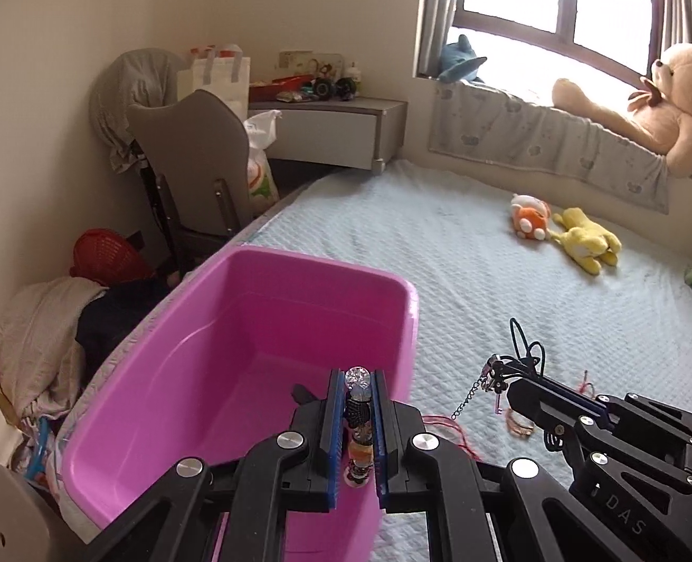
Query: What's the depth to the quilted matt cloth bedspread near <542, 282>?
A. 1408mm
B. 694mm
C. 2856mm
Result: B
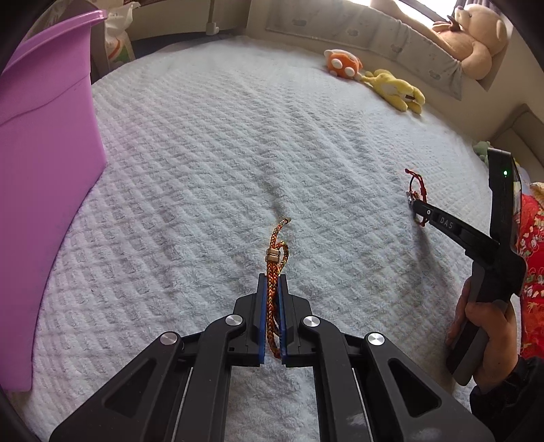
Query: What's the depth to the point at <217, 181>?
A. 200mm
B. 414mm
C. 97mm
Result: A
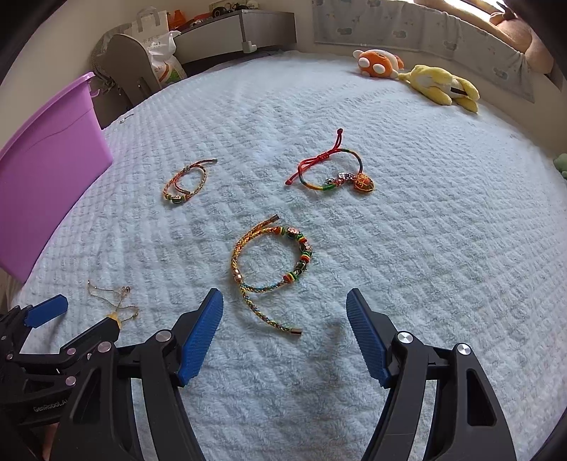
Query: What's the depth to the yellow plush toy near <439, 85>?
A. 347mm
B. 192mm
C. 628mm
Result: A
